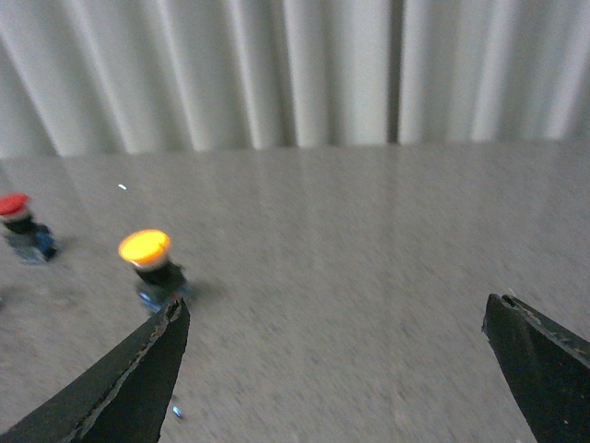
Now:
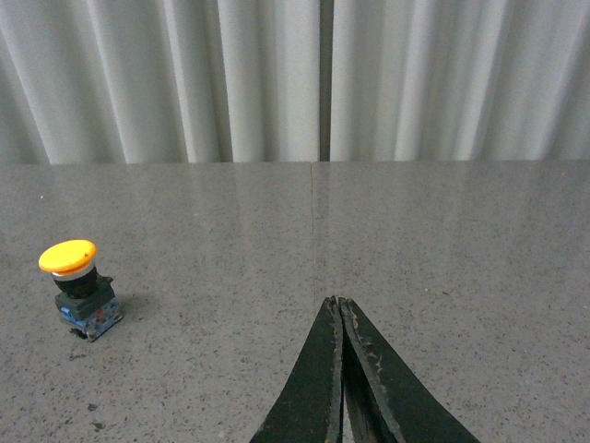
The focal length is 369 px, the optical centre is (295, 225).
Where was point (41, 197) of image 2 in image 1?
[121, 187]
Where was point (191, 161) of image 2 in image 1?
[256, 146]
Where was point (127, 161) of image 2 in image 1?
[196, 149]
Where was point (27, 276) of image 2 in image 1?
[112, 263]
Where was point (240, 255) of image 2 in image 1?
[307, 247]
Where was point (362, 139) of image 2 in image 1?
[435, 118]
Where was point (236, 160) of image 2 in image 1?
[301, 144]
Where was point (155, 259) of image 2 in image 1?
[225, 250]
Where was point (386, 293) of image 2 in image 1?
[465, 293]
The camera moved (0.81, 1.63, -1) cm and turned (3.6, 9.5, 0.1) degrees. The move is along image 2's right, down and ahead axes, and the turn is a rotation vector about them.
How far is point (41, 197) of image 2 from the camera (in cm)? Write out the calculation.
Match in image 1: (121, 187)
Lens distortion: small
Corrected for the turn = (121, 187) rotated by (-3.6, -9.5, -0.1) degrees = (40, 208)
Shift in y = 208 - 197 = 11 px
Pixels from centre = 208 - 225 = -17 px
Depth = (focal length * move down - pixels from centre * move ahead) / shift = (369 * 1.63 - (-17) * (-1)) / 11 = (601.47 - 17) / 11 = 584.47 / 11 = 53.1 cm
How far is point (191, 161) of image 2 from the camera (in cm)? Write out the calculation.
Match in image 1: (256, 146)
Lens distortion: small
Corrected for the turn = (256, 146) rotated by (-3.6, -9.5, -0.1) degrees = (193, 168)
Shift in y = 168 - 161 = 7 px, too small to triangulate
Depth ≈ 66.9 cm
